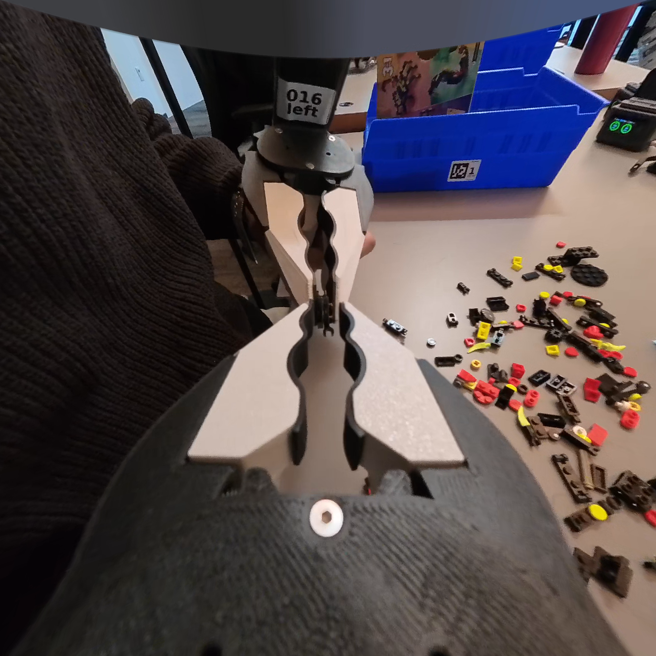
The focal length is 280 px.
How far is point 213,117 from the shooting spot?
2.955 feet

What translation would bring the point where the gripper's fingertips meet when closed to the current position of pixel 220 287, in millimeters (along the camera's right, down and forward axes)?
(-109, -27, 127)

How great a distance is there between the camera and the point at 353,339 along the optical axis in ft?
0.341

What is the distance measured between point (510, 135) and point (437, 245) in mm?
178

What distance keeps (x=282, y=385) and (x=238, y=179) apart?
280 millimetres

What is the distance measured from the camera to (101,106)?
0.174 m

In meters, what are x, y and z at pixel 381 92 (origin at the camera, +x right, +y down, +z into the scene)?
(0.081, -0.360, 0.420)

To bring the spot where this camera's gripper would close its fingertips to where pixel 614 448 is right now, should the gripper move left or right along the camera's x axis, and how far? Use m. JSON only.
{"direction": "right", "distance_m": 0.203}

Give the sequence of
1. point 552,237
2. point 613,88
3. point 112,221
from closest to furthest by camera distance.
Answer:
1. point 112,221
2. point 552,237
3. point 613,88

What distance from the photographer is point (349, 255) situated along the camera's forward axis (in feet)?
0.553

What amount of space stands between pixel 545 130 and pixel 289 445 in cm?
49.5

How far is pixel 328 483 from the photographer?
198mm

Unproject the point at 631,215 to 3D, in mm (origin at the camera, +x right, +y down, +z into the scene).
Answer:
(390, -145, 354)

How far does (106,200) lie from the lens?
161mm

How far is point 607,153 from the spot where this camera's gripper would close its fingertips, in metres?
0.631

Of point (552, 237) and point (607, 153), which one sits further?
point (607, 153)

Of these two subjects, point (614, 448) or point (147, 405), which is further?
point (614, 448)

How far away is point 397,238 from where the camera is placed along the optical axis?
1.216 feet

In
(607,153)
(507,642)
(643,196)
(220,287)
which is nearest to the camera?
(507,642)

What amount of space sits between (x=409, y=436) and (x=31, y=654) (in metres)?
0.071

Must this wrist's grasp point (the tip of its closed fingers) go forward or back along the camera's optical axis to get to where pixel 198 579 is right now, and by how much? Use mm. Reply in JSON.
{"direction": "back", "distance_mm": 110}

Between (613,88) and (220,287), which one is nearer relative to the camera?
(220,287)

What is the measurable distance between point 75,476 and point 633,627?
0.295 metres

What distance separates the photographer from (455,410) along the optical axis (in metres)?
0.075

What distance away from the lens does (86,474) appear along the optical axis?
0.141 meters

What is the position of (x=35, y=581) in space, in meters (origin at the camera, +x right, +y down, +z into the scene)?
(-0.136, 0.118, 0.128)

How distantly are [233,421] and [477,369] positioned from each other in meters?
0.232
